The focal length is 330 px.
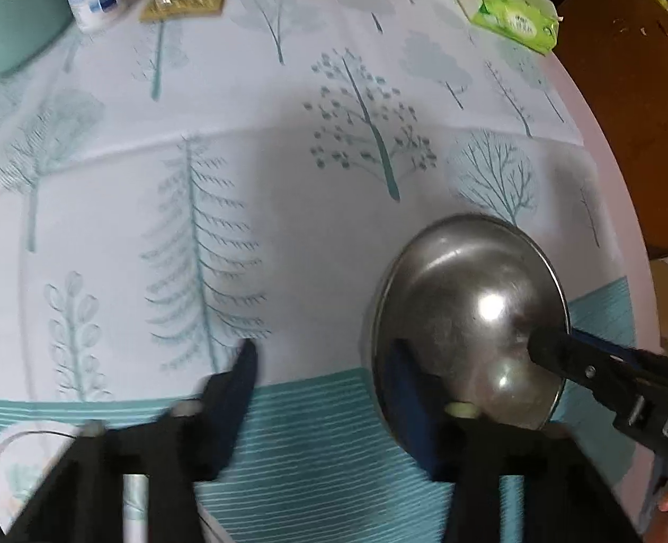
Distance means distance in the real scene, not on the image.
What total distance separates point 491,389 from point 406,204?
0.11m

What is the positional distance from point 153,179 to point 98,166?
0.04m

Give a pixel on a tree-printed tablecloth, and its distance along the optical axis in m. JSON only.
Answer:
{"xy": [215, 170], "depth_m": 0.165}

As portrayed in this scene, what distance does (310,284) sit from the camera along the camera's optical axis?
164 mm

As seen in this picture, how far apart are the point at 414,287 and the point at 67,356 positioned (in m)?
0.18

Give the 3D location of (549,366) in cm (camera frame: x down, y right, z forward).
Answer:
(4.4, 9.9, 12.1)

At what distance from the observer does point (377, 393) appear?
0.10 m

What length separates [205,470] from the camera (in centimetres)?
6.8

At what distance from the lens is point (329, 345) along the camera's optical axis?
160 millimetres

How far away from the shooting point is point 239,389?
9.5 cm

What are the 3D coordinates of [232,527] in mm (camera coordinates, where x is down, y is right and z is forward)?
(136, -52, 127)

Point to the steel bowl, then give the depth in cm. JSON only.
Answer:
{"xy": [471, 308], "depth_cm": 13.9}

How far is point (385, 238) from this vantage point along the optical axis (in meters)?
0.18

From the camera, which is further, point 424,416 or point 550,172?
point 550,172

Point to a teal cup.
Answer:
(9, 28)

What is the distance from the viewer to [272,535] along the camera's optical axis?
0.427 ft

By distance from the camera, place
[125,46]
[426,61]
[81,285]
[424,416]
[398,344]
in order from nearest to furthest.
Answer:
1. [424,416]
2. [398,344]
3. [81,285]
4. [125,46]
5. [426,61]

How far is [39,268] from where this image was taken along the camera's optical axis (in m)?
0.13

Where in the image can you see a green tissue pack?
(513,12)

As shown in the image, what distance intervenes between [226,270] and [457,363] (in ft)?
0.39

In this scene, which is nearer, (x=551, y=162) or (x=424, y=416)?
(x=424, y=416)
